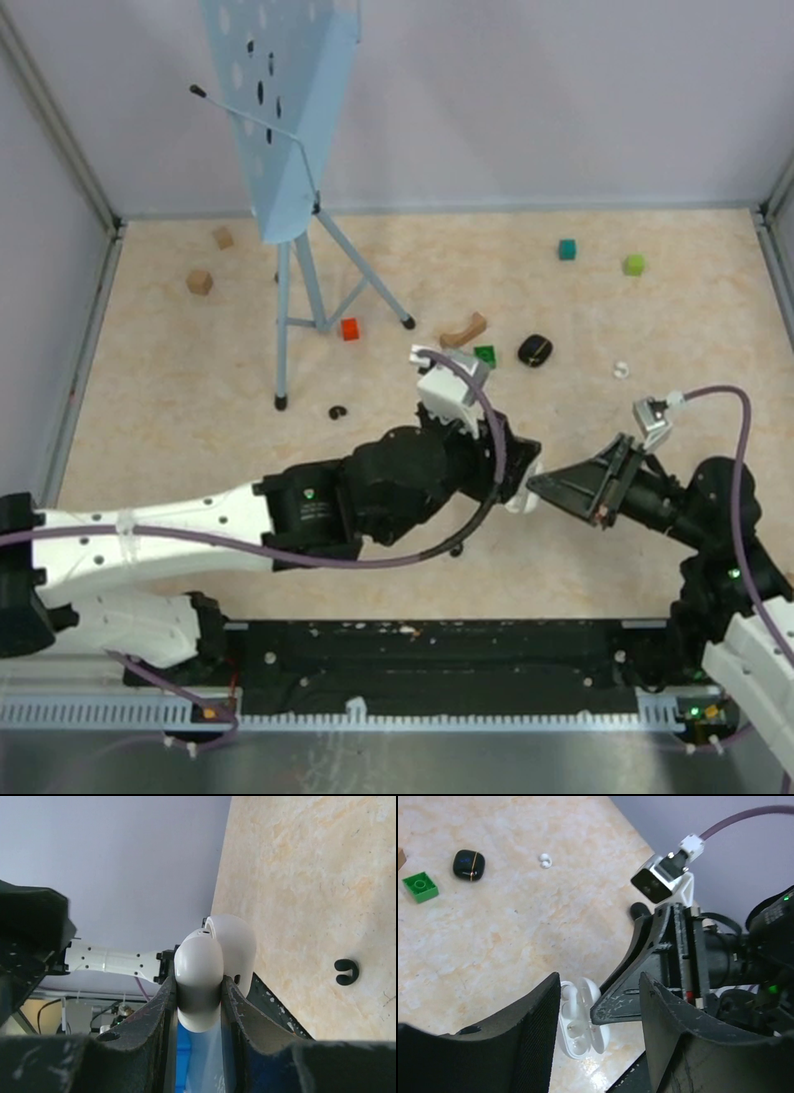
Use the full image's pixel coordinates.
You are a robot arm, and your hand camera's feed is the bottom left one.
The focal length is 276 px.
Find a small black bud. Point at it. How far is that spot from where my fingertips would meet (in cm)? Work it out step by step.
Where the fingertips would meet: at (202, 980), depth ≈ 14.9 cm
Small black bud: at (345, 967), depth ≈ 27.0 cm
Forward = object depth − fingertip depth = 27.0 − 14.9 = 12.1 cm
Right of the fingertips ≈ 13.8 cm
Down from the fingertips ≈ 0.4 cm
Total distance = √(forward² + right² + down²) = √(12.1² + 13.8² + 0.4²) = 18.4 cm
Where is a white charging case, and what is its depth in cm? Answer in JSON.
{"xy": [199, 956], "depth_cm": 12.4}
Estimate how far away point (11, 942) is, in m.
0.199
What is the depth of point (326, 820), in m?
0.334
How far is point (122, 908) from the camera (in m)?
0.809
